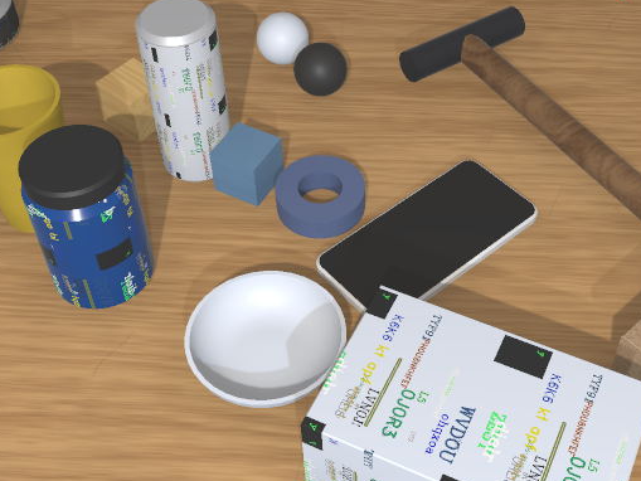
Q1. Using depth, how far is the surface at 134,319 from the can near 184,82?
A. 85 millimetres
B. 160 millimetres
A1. B. 160 millimetres

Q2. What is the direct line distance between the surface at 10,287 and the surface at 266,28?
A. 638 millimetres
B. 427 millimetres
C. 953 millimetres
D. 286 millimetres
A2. D. 286 millimetres

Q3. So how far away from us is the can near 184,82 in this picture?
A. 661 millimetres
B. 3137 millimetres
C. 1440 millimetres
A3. A. 661 millimetres

